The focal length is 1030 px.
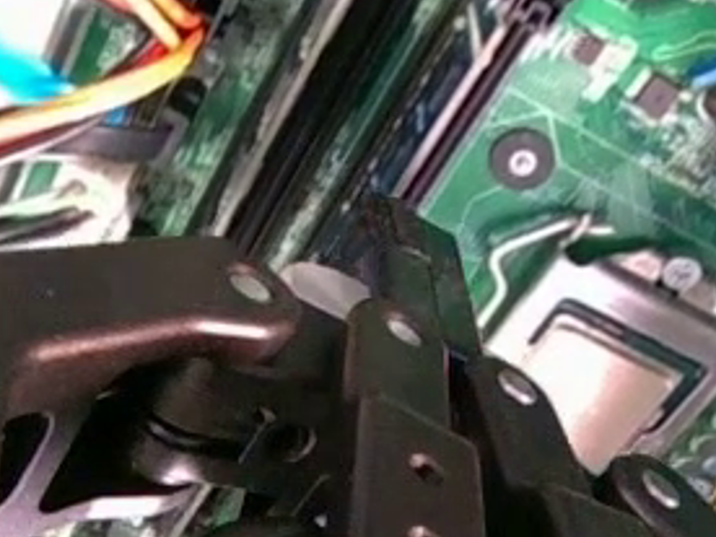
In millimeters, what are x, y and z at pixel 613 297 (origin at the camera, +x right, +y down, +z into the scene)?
(49, 6, 200)

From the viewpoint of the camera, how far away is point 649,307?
0.659 feet

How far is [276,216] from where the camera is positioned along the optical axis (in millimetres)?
198

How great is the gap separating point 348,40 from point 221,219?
0.04 m

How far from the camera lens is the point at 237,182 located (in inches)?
7.46

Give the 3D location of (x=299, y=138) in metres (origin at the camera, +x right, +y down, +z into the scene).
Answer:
(-0.011, -0.023, 0.188)

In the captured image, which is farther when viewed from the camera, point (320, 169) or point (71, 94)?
point (320, 169)

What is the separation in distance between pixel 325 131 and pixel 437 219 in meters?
0.03

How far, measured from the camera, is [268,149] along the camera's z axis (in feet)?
0.61

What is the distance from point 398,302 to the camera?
0.459 ft

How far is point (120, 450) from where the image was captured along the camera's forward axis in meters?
0.11

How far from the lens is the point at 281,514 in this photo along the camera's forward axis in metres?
0.10

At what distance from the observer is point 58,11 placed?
0.607ft

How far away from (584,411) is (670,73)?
0.07 meters

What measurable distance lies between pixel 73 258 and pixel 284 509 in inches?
1.33

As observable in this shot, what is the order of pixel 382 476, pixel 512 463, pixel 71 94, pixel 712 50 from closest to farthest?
pixel 382 476 → pixel 512 463 → pixel 71 94 → pixel 712 50

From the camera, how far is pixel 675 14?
17.8cm

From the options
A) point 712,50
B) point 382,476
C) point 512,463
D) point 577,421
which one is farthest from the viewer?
point 577,421

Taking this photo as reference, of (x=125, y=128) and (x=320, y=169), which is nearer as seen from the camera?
(x=125, y=128)

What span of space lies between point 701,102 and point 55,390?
13.3cm

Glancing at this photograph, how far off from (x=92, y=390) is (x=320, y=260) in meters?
0.10

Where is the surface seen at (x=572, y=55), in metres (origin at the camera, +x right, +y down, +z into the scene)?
(0.037, -0.037, 0.182)

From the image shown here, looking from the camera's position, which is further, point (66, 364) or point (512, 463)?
point (512, 463)
